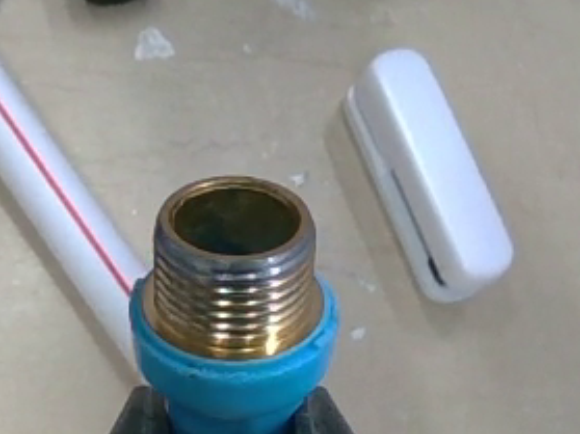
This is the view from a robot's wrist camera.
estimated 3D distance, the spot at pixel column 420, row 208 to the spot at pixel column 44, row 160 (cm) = 14.8
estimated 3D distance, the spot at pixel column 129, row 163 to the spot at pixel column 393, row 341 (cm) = 13.2
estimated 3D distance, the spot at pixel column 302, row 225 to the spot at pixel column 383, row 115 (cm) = 27.1
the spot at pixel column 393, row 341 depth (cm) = 37.9
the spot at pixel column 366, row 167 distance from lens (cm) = 40.3
